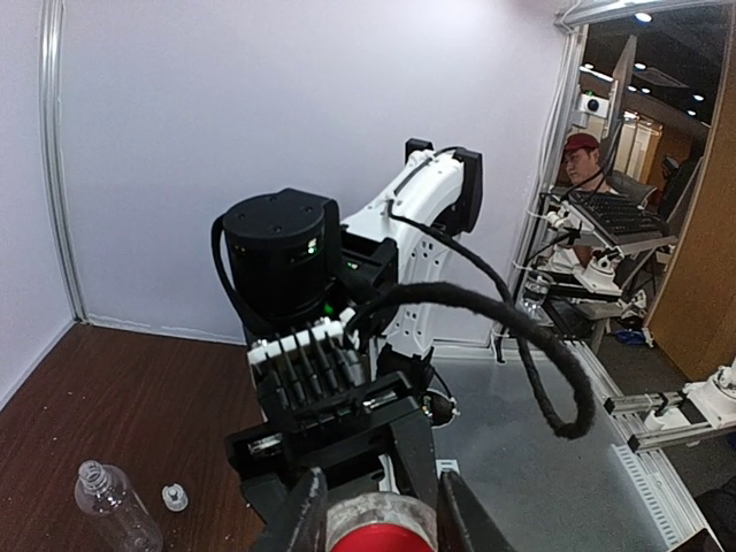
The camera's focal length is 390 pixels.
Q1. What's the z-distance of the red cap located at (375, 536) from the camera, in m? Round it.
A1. 0.08 m

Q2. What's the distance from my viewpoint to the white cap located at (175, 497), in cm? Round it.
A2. 42 cm

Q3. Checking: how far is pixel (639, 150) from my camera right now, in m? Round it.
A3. 3.78 m

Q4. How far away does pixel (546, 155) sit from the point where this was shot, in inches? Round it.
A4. 26 in

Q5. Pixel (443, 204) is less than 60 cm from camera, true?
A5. Yes

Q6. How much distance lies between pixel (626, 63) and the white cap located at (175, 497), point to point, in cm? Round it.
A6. 94 cm

